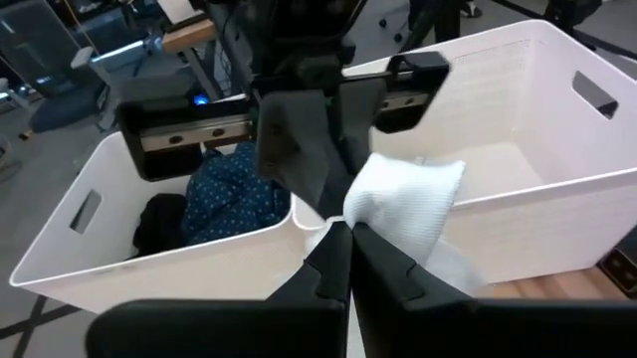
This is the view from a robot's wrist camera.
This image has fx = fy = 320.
Quick one: depth of the spot at pixel column 162, row 203?
[A] 7.0 in
[B] 23.6 in
[C] 12.9 in
[D] 43.3 in
[B]
Estimate how far from the lens the spot at pixel column 328, row 207 is.
[A] 6.2 in
[B] 3.1 in
[C] 1.5 in
[D] 12.6 in
[A]
Measure the straight-line distance from the spot at pixel column 304, row 81 to the spot at pixel column 422, row 177.
[A] 1.9 in
[B] 3.3 in
[B]
